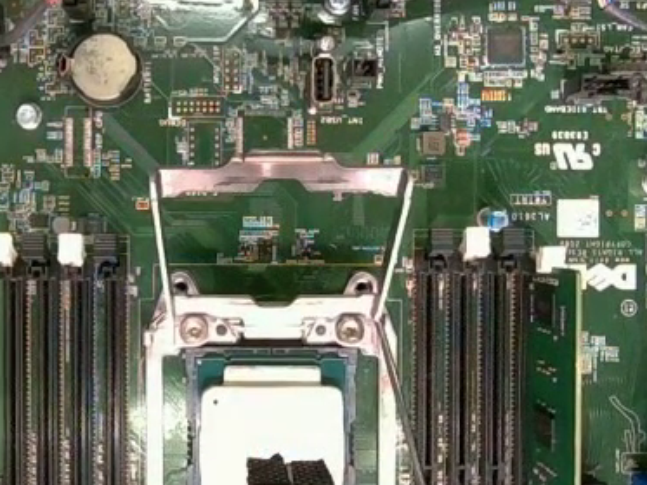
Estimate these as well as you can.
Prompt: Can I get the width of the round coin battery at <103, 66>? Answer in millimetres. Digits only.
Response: 23

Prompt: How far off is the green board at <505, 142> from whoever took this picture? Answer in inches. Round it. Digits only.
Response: 8

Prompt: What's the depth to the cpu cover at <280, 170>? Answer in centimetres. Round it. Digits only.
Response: 21

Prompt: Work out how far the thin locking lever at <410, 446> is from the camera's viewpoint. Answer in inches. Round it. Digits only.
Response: 8

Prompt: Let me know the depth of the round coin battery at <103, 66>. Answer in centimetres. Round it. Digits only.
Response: 20

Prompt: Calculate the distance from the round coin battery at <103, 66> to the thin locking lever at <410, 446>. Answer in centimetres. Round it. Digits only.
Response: 15

